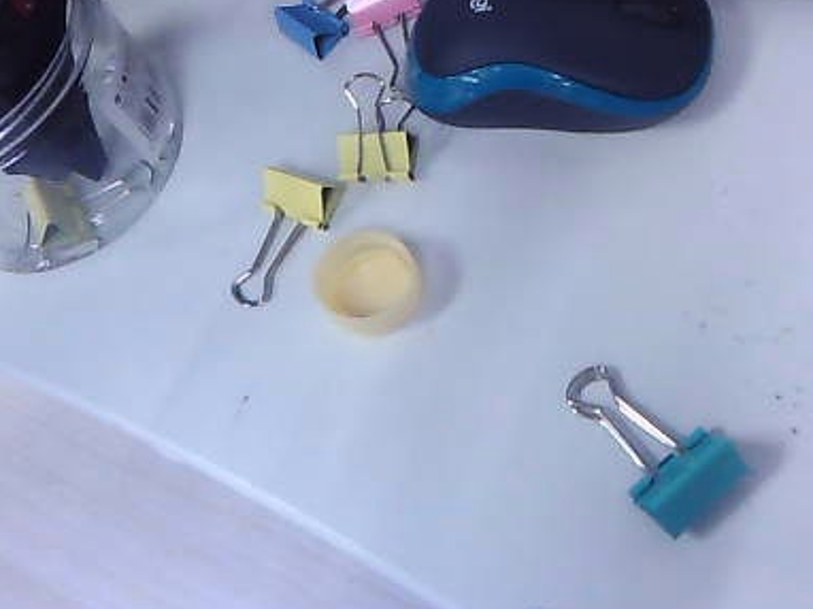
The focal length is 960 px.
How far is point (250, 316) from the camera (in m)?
0.318
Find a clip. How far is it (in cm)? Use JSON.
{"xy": [699, 471], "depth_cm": 23.8}
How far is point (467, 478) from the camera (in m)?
0.269
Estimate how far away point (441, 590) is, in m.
0.257
